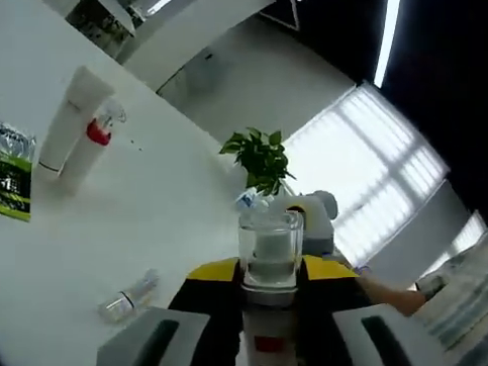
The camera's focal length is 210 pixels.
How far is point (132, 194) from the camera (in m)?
0.383
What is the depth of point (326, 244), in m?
0.203
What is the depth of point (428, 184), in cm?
213.9
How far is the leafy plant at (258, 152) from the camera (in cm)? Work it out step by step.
Actual span ~ 33.0 cm
Edge pixels: (243, 133), (281, 182)
Apparent span = sqrt((281 - 243)**2 + (182 - 133)**2) = 62 px
Depth = focal length * actual span / apparent span = 210 * 33.0 / 62 = 111.8 cm
